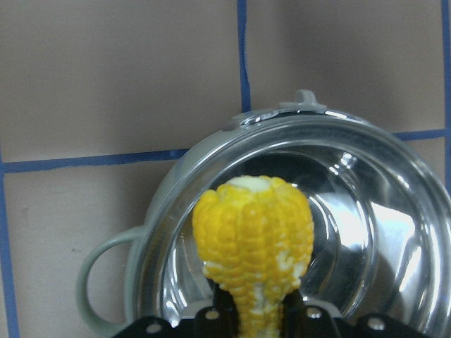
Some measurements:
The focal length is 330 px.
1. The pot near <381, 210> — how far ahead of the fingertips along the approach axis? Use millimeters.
~122 millimeters.
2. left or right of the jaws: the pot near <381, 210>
Right.
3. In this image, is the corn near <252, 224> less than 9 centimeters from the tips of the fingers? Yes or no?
Yes.
